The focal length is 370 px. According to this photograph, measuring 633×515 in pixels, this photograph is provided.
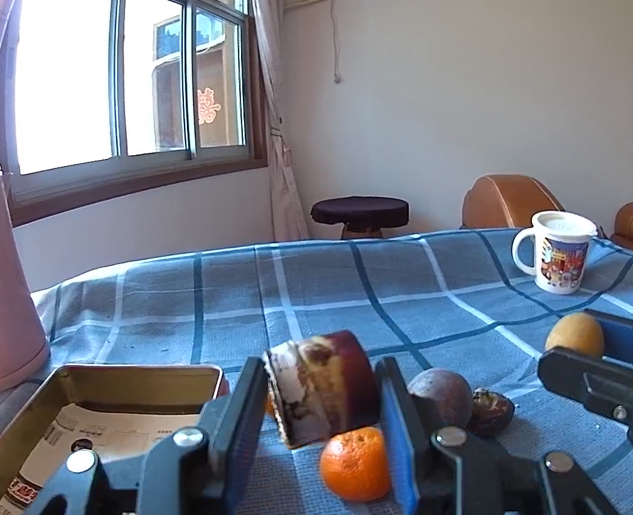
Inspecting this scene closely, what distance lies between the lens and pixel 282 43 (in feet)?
8.01

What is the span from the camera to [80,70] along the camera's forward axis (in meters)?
1.09

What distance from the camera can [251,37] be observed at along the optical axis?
2129 mm

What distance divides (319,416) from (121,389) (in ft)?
0.74

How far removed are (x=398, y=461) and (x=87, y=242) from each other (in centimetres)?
135.7

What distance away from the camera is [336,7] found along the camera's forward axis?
7.394 feet

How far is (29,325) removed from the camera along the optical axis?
0.31m

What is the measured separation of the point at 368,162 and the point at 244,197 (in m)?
0.92

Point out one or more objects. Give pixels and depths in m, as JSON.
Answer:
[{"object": "open tin", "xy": [30, 465], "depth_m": 0.169}, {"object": "brown-and-cream fruit", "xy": [319, 387], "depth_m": 0.101}]

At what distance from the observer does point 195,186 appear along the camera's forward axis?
1.75 m

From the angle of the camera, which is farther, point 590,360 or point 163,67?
point 163,67

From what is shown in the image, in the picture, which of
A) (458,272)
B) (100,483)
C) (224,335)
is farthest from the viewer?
(458,272)

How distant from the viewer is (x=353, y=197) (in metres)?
2.48

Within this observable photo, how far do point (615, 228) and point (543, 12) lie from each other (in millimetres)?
1641

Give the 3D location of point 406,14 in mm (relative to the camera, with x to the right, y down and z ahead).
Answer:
(628, -1728, 2131)

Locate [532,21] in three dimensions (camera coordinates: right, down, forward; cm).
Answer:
(150.1, -167.5, 185.1)

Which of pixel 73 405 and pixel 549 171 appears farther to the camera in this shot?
pixel 549 171

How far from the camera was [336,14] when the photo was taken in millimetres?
2276
